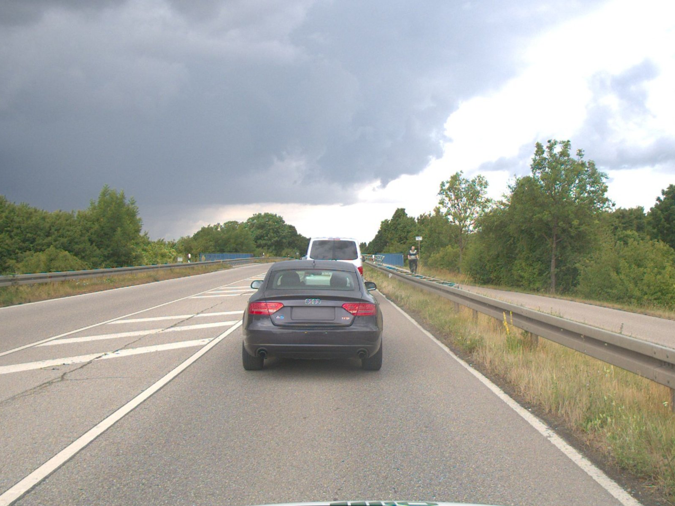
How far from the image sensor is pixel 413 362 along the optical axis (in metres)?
9.66

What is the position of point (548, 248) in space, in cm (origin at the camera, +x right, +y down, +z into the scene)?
(882, -20, 2832)

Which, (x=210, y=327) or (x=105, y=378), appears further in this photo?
(x=210, y=327)

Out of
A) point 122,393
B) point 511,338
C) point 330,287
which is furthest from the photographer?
point 511,338

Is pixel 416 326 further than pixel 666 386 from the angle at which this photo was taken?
Yes

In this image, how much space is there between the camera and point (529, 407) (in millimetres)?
6680

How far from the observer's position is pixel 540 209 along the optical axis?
87.5 ft

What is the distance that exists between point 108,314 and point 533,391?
12.4 m

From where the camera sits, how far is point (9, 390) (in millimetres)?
7597

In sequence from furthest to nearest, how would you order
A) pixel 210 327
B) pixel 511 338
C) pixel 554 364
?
pixel 210 327 > pixel 511 338 > pixel 554 364

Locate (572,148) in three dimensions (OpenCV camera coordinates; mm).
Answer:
(9616, -4084, 27711)

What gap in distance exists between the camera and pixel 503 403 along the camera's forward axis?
697 cm

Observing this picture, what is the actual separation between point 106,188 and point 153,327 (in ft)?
97.8

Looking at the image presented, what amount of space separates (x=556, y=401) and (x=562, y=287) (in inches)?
910

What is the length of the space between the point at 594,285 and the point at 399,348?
50.9 ft

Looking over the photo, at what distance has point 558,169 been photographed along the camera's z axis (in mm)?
25997

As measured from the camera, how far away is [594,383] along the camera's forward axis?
631cm

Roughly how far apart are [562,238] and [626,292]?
5842 millimetres

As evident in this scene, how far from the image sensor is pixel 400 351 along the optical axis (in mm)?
10769

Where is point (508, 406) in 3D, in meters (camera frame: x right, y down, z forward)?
(1.72, 1.47, 6.83)

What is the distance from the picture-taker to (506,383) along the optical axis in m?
8.04

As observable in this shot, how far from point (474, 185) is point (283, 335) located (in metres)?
35.4

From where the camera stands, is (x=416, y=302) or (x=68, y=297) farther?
(x=68, y=297)
